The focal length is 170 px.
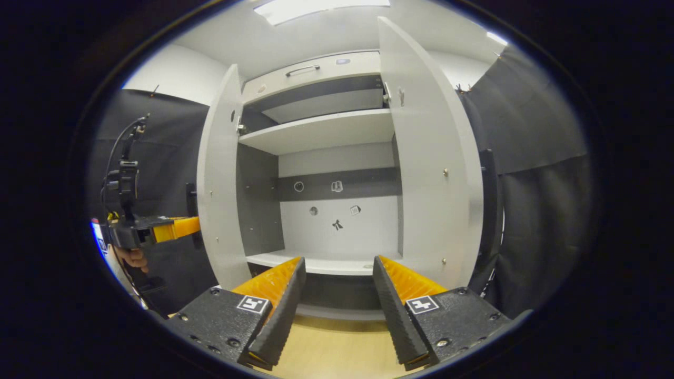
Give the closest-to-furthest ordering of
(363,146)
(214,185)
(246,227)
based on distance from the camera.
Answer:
(214,185) → (246,227) → (363,146)

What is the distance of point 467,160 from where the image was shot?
0.303ft

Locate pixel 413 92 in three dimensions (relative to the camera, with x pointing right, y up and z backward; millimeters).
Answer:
(96, 147, -164)

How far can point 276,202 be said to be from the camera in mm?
677

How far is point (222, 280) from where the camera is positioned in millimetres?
319

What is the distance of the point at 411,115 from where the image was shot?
201mm

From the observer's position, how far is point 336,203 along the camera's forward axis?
64.7cm

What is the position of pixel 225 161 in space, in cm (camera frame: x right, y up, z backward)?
(-32.4, 10.3, -39.7)

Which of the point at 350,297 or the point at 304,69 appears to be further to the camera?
the point at 350,297

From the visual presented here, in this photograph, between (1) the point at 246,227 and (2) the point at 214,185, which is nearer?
(2) the point at 214,185

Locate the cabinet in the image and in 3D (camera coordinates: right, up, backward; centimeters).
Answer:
(321,132), at (-5.0, 20.8, -47.3)

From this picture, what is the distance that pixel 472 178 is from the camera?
0.299ft

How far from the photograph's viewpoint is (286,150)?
0.636 meters

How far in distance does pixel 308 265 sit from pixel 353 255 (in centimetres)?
20.4

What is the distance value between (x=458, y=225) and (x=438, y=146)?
8.5 cm

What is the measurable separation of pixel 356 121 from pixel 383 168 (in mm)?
257

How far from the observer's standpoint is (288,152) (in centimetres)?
66.2

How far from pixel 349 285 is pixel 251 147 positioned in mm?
653
